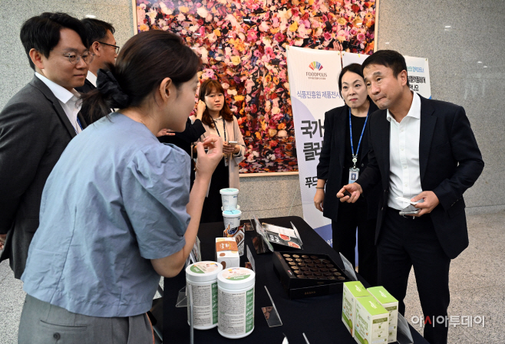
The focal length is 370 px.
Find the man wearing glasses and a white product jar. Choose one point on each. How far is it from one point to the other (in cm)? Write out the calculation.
Man wearing glasses: at (100, 54), depth ≈ 208.2 cm
White product jar: at (235, 302), depth ≈ 99.4 cm
Offset across the image ≈ 129.8 cm
Depth offset = 208.2 - 99.4 = 108.8 cm
Distance = √(offset across the image² + depth offset²) = √(129.8² + 108.8²) = 169.4 cm
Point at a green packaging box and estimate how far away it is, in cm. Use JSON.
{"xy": [351, 303], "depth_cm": 103.8}
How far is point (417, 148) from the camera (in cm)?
165.0
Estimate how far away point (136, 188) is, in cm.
83.1
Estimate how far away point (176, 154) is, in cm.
86.4
